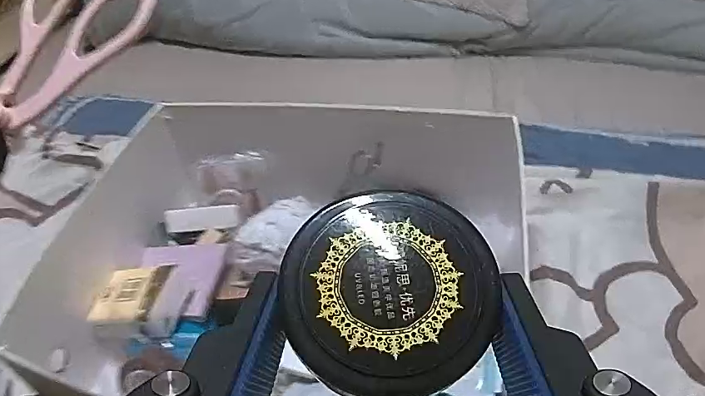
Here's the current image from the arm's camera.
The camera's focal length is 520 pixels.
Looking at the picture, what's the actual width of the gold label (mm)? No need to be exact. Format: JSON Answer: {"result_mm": 30}
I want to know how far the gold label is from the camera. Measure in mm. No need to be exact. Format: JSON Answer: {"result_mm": 105}
